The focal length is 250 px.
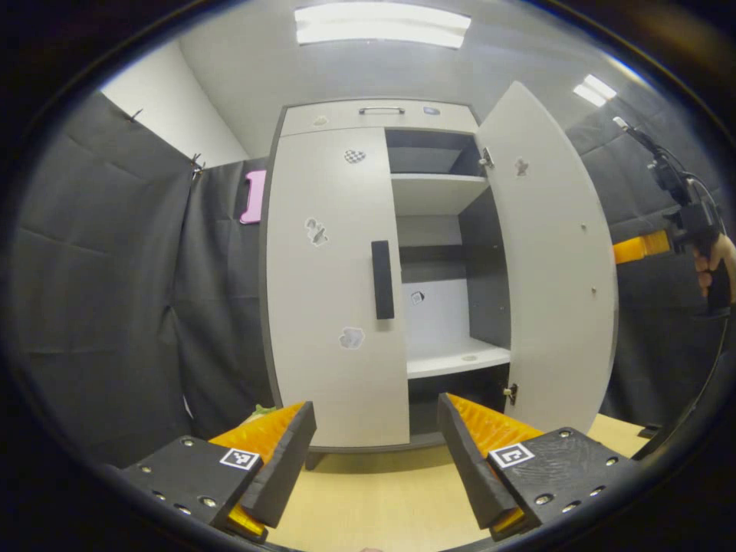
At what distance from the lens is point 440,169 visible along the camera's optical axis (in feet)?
2.359

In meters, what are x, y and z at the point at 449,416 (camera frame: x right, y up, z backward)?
(0.047, -0.093, -0.116)

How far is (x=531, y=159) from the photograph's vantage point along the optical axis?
335 millimetres

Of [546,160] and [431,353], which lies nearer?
[546,160]

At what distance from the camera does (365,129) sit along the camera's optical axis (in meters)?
0.519

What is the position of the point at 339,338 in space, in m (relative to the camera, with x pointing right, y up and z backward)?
(-0.056, -0.137, -0.458)

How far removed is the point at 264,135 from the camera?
226.7 centimetres

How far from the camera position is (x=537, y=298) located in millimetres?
390

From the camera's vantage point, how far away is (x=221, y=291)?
39.28 inches

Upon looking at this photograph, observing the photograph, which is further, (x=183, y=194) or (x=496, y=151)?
(x=183, y=194)

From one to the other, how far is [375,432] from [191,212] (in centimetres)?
132.4

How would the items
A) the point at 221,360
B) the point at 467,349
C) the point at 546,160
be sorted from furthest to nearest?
the point at 221,360 → the point at 467,349 → the point at 546,160

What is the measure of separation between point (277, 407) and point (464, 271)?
26.80 inches

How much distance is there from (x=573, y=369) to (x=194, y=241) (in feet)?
4.741

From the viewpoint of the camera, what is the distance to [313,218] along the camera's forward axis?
48.6cm

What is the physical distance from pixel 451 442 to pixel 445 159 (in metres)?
0.779

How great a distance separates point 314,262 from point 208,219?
3.149 ft

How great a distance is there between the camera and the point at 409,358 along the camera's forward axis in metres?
0.553

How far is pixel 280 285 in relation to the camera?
471 mm

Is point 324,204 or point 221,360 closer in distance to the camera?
point 324,204

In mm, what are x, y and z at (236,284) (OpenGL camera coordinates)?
(-612, -40, -1026)

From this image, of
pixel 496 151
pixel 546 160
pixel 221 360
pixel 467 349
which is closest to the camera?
pixel 546 160

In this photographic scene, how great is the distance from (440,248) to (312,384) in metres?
0.578
